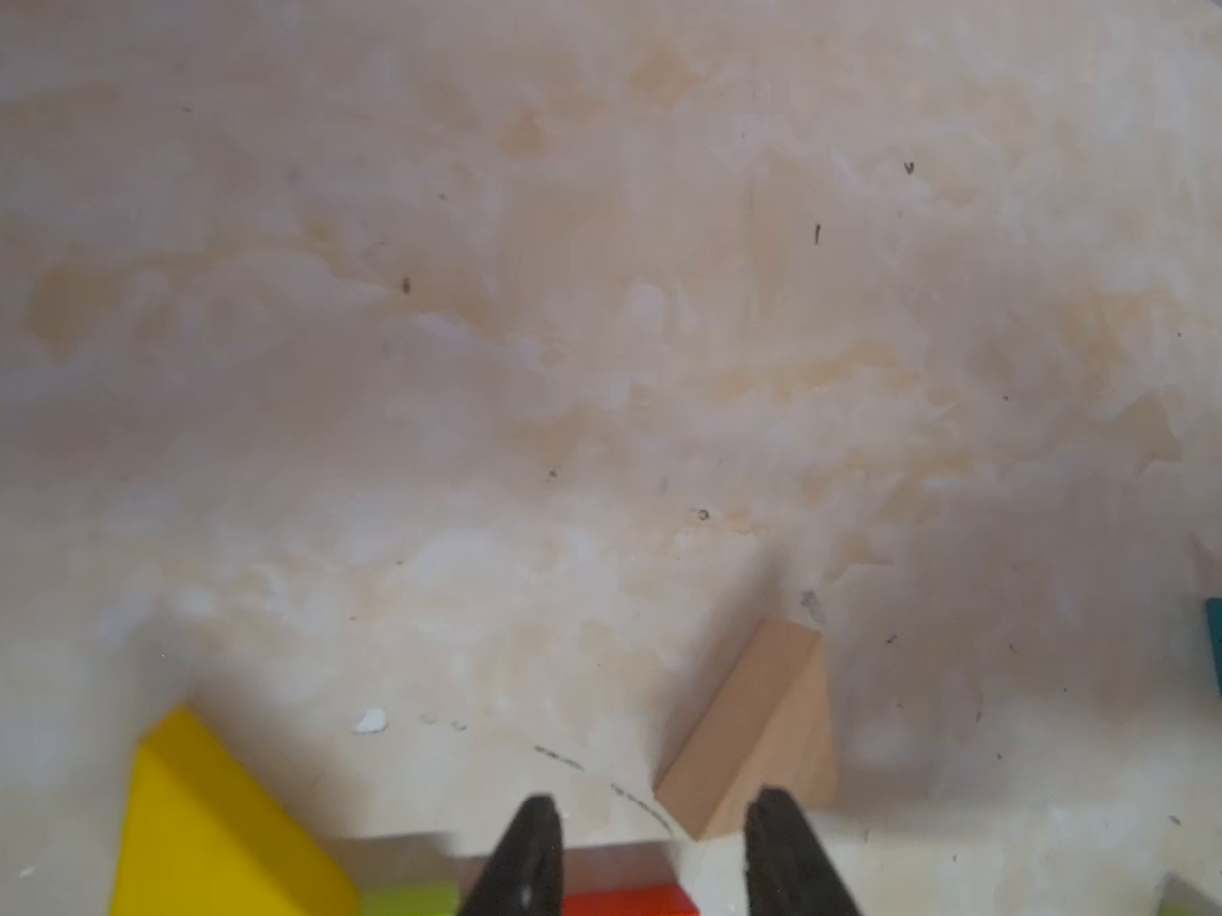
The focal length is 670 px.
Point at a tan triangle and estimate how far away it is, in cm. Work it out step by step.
Location: (764, 733)
Endpoints: (717, 835), (826, 664)
Size in pixels = sqrt((826 - 717)**2 + (835 - 664)**2) = 203 px
Actual size ~ 5.0 cm
Depth = focal length * actual size / size in pixels = 670 * 5.0 / 203 = 16.5 cm
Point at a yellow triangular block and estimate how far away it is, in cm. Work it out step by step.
Location: (233, 902)
Endpoints: (123, 845), (351, 885)
Size in pixels = sqrt((351 - 123)**2 + (885 - 845)**2) = 231 px
Actual size ~ 4.6 cm
Depth = focal length * actual size / size in pixels = 670 * 4.6 / 231 = 13.3 cm
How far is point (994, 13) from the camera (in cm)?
25.8
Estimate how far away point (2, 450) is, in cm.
14.2
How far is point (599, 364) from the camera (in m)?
0.190
